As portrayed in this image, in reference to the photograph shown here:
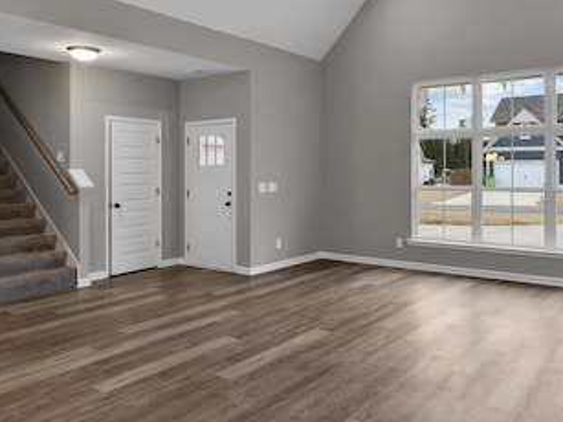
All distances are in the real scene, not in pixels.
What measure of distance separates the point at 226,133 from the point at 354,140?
1.83 m

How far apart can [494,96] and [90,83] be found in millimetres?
5003

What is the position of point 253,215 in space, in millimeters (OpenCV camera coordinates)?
(-334, 43, 6842)

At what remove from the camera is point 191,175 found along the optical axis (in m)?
7.50

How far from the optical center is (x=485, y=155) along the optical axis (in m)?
6.39

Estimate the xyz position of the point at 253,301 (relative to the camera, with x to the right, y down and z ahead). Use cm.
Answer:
(-26, 92, 547)

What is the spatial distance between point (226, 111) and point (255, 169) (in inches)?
35.5

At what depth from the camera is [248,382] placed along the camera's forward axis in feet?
11.3

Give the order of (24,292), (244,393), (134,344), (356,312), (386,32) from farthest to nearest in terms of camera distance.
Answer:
(386,32), (24,292), (356,312), (134,344), (244,393)

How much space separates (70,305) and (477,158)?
195 inches

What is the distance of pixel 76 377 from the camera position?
360cm

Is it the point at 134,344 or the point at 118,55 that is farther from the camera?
the point at 118,55

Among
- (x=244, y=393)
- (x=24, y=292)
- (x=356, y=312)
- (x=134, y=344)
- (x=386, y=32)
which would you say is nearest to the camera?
(x=244, y=393)

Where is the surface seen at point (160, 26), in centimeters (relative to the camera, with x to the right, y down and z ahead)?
(-126, -196, 554)

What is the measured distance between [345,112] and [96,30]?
3690 millimetres

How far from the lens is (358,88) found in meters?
7.34

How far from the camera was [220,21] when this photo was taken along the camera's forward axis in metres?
6.00

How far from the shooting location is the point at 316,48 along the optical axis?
7397 mm

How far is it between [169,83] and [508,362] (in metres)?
5.74

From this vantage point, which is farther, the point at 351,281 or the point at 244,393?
the point at 351,281

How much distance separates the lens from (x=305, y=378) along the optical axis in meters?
3.47

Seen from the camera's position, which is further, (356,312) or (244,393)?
(356,312)

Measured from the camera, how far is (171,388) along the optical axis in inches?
133
